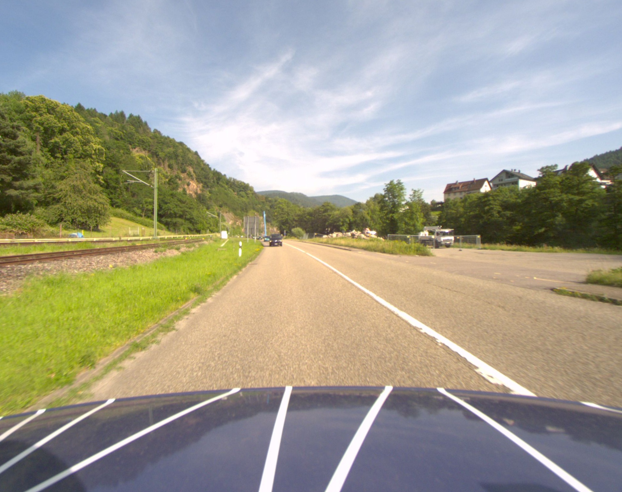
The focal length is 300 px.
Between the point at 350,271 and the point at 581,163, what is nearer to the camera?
the point at 350,271

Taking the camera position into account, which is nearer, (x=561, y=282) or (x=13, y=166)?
(x=561, y=282)

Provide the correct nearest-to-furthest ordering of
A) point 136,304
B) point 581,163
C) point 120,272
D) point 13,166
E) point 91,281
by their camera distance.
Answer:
1. point 136,304
2. point 91,281
3. point 120,272
4. point 13,166
5. point 581,163

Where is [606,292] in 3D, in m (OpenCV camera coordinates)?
(6.94, 1.10, 7.59)

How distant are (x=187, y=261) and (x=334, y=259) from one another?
9.30 m

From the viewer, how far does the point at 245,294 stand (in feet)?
28.2

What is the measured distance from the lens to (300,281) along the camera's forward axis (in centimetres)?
1098

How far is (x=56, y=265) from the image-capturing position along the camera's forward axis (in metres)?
9.36

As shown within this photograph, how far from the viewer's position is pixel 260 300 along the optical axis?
7.81 meters

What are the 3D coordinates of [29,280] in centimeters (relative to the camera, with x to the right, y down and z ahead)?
(-714, 88, 697)

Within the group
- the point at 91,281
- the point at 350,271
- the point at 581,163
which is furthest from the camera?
the point at 581,163

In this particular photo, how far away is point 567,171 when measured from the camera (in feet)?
252

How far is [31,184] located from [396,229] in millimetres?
68115

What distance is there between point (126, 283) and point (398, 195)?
66.1m

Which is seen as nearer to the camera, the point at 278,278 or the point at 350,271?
the point at 278,278

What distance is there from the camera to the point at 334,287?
959 cm

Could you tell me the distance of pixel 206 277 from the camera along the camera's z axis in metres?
10.0

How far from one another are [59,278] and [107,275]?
159cm

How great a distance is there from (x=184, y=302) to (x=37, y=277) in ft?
14.6

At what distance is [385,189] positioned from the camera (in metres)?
72.4

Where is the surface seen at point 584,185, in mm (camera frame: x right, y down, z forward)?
(66067, -14696, 76992)

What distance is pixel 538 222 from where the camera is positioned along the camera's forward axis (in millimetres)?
75262

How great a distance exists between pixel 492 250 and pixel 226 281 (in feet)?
135
